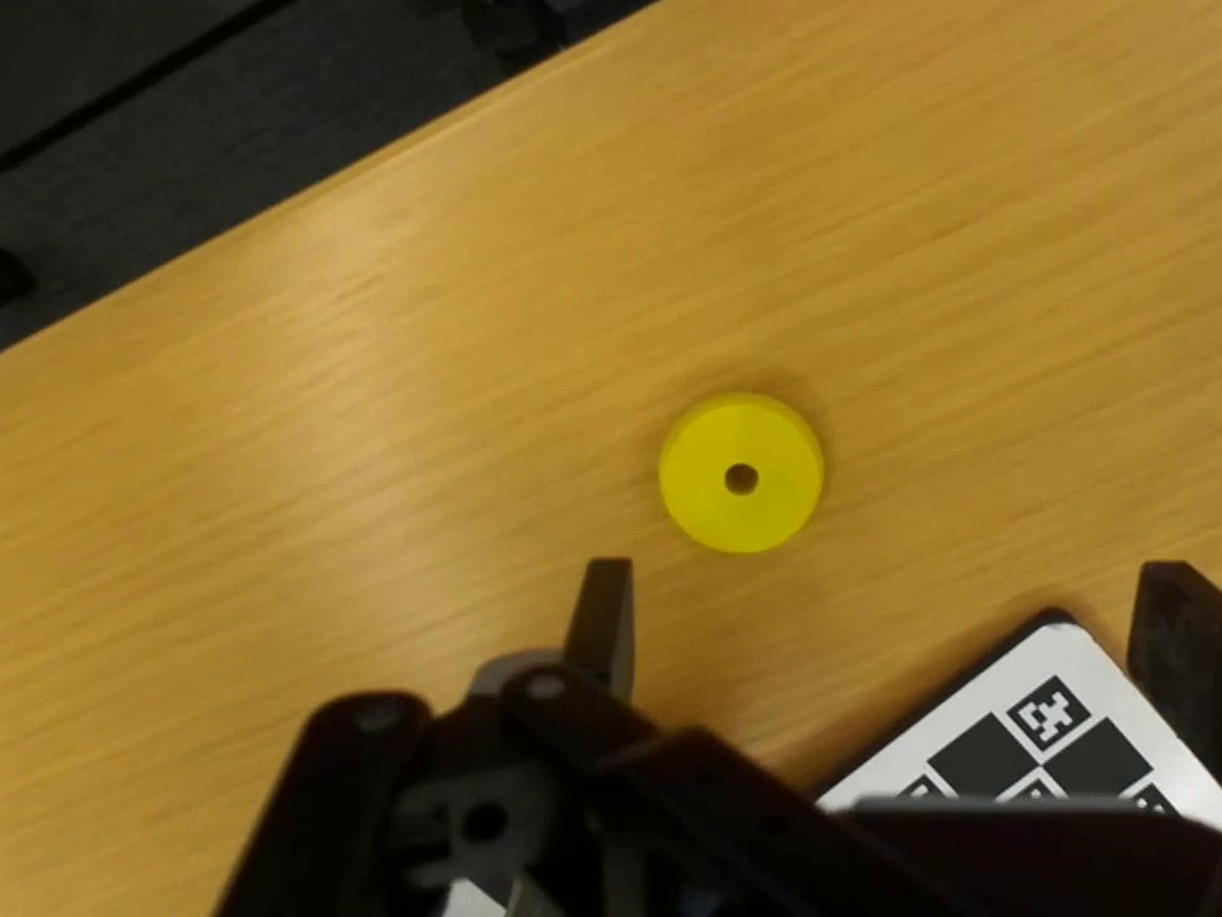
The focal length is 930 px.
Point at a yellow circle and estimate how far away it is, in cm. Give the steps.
Location: (709, 474)
Edges: (658, 473), (824, 473)
Size in the image = 824 - 658 = 166 px
Actual size ≈ 3.6 cm
Depth = focal length · actual size / size in the image = 930 · 3.6 / 166 = 20.2 cm
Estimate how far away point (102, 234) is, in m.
1.07
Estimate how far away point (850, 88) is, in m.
0.19
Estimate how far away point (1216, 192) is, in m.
0.20
